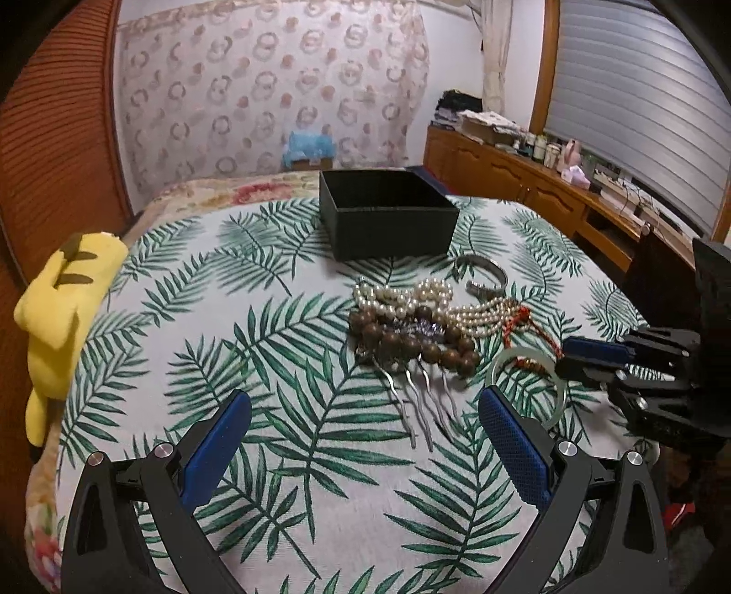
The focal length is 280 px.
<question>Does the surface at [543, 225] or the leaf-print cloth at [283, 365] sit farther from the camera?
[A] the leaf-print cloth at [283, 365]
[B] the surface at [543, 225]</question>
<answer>B</answer>
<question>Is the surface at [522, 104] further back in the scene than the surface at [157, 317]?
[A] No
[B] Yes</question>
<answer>B</answer>
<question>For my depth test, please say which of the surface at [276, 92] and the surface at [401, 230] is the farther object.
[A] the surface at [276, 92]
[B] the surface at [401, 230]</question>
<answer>A</answer>
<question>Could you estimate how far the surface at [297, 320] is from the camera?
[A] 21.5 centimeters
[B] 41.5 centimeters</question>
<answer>A</answer>
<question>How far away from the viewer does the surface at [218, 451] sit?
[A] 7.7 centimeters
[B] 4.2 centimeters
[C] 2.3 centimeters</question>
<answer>A</answer>
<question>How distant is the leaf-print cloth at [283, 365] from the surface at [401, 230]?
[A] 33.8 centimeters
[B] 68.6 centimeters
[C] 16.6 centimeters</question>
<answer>C</answer>
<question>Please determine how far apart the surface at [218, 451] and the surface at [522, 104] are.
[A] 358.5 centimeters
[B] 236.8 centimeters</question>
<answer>B</answer>
